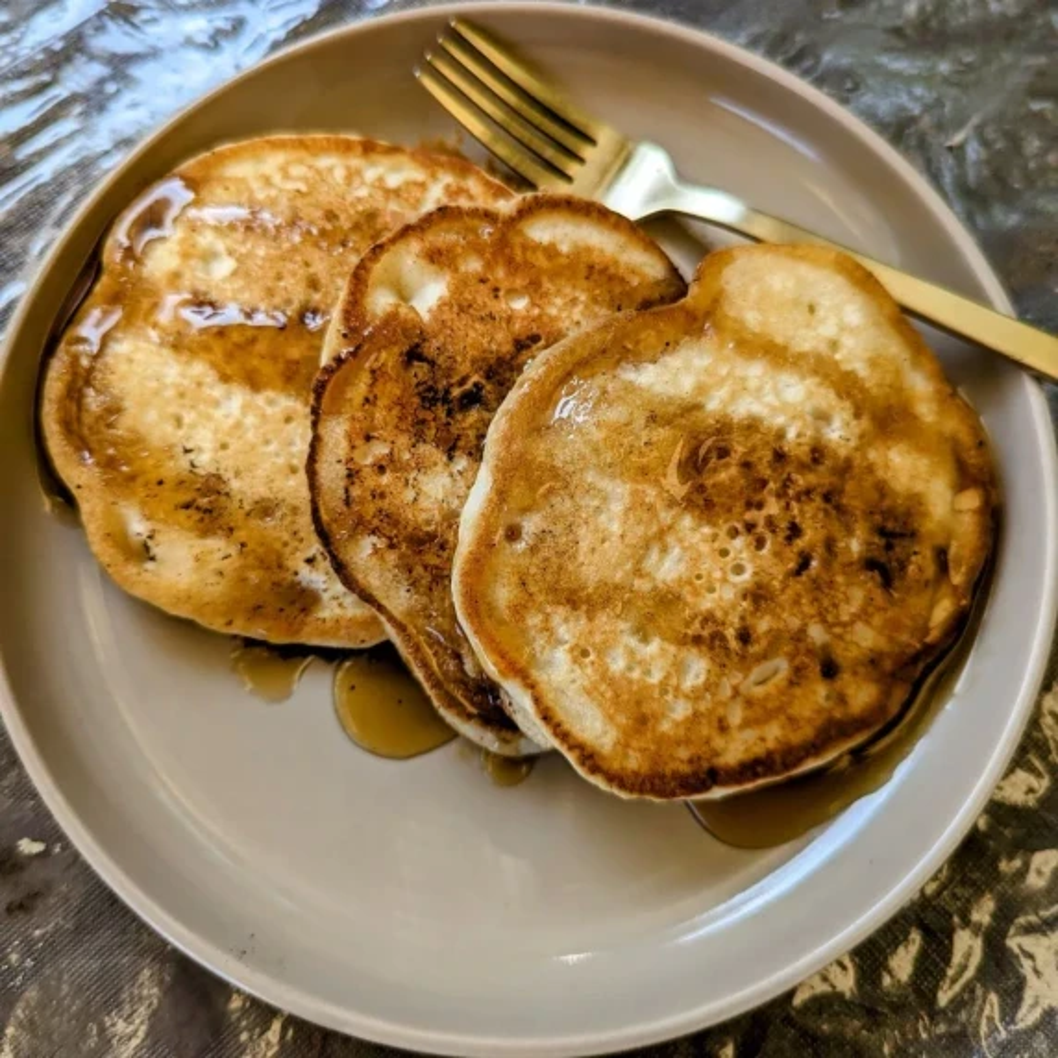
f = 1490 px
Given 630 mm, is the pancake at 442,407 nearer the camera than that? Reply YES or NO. YES
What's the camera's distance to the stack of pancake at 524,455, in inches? 12.8
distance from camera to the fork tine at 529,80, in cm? 36.5
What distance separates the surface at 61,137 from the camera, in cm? 40.1
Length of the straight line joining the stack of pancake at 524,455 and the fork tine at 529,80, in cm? 10.3
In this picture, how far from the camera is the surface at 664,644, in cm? 32.9
